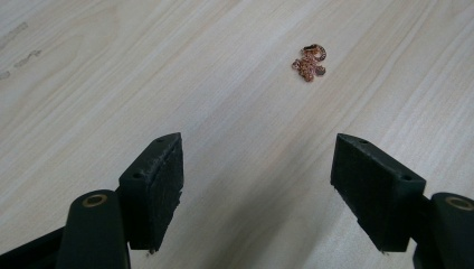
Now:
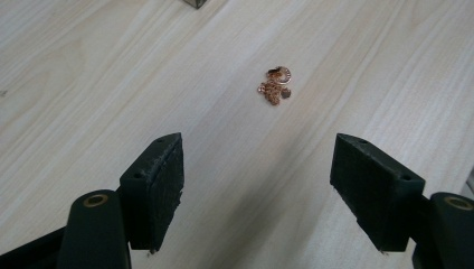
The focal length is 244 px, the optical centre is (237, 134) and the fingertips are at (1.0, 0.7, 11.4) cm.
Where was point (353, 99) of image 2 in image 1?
[389, 81]
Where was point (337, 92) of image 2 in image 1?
[372, 73]
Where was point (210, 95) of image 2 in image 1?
[243, 68]
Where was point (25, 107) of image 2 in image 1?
[57, 67]
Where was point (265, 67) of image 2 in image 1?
[300, 45]
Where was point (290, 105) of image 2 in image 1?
[323, 83]
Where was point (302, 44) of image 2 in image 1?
[338, 25]
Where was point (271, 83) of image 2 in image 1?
[306, 59]
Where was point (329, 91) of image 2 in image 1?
[364, 72]
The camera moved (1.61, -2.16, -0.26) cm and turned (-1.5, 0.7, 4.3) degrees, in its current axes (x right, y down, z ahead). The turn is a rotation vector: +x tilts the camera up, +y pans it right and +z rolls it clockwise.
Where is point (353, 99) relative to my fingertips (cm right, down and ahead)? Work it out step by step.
Match in image 1: (389, 81)
Lens distortion: small
Corrected for the turn = (389, 81) rotated by (1.5, -0.7, -4.3) degrees = (381, 64)
Shift in y = 64 - 99 = -35 px
Pixels from centre = 64 - 134 = -70 px
Depth = (focal length × move down - pixels from centre × move ahead) / shift = (244 × (-2.16) - (-70) × (-0.26)) / (-35) = (-527.04 - 18.2) / (-35) = -545.24 / (-35) = 15.6 cm
Right of the camera = (x - centre x) × depth / focal length = (353 - 237) × 15.6 / 244 = 7.4 cm
Down from the camera = (y - centre y) × depth / focal length = (99 - 134) × 15.6 / 244 = -2.2 cm
Offset = (right, down, depth) - fingertips = (7.4, -2.2, 15.6) - (1.0, 0.7, 11.4) = (6.4, -2.9, 4.2) cm
If I closed now, would that point be between the fingertips? no
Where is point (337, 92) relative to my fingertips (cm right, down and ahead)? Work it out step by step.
Match in image 1: (372, 73)
Lens distortion: small
Corrected for the turn = (372, 73) rotated by (1.5, -0.7, -4.3) degrees = (364, 57)
Shift in y = 57 - 92 = -35 px
Pixels from centre = 57 - 134 = -77 px
Depth = (focal length × move down - pixels from centre × move ahead) / shift = (244 × (-2.16) - (-77) × (-0.26)) / (-35) = (-527.04 - 20.02) / (-35) = -547.06 / (-35) = 15.6 cm
Right of the camera = (x - centre x) × depth / focal length = (337 - 237) × 15.6 / 244 = 6.4 cm
Down from the camera = (y - centre y) × depth / focal length = (92 - 134) × 15.6 / 244 = -2.7 cm
Offset = (right, down, depth) - fingertips = (6.4, -2.7, 15.6) - (1.0, 0.7, 11.4) = (5.4, -3.4, 4.2) cm
If I closed now, would that point be between the fingertips? no
